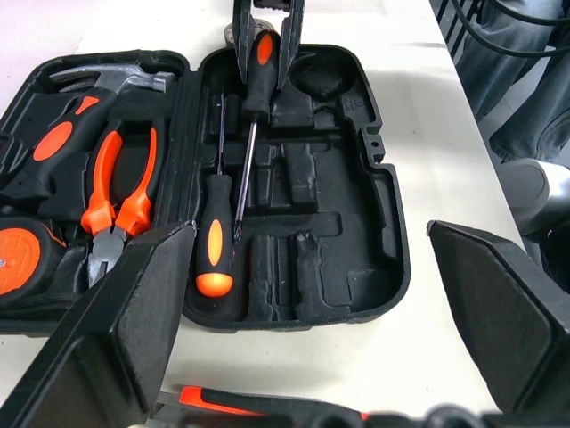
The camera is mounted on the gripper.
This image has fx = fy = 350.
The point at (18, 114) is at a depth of 26.7 centimetres.
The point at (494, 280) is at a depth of 7.2 centimetres.
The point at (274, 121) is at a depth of 26.9 centimetres.
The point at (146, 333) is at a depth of 6.8 centimetres.
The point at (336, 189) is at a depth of 24.7 centimetres.
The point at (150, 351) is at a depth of 7.0 centimetres.
